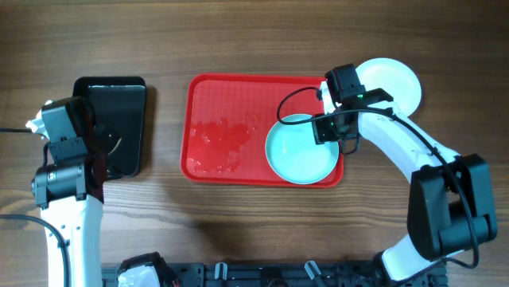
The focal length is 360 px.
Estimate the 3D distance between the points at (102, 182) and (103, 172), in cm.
2.2
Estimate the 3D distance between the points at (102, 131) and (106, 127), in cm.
1.1
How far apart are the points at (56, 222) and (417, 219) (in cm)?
46.0
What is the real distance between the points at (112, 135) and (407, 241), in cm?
53.0
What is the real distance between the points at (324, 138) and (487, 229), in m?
0.388
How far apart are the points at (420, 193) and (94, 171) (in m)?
0.424
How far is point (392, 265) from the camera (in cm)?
65.3
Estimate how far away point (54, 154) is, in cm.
51.9
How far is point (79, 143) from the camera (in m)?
0.520
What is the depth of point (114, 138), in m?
0.656
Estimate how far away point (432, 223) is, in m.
0.449
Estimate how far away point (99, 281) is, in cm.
45.4
